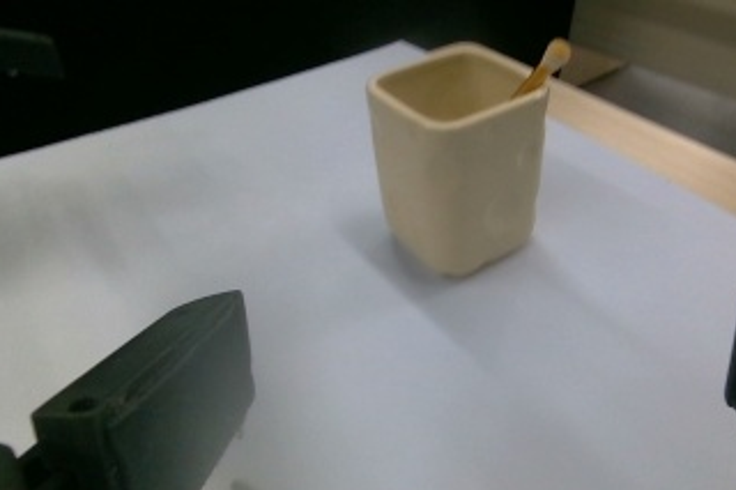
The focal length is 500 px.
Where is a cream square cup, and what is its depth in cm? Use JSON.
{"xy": [458, 136], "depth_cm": 24.3}
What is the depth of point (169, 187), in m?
0.410
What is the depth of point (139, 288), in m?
0.326
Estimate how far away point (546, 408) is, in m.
0.251
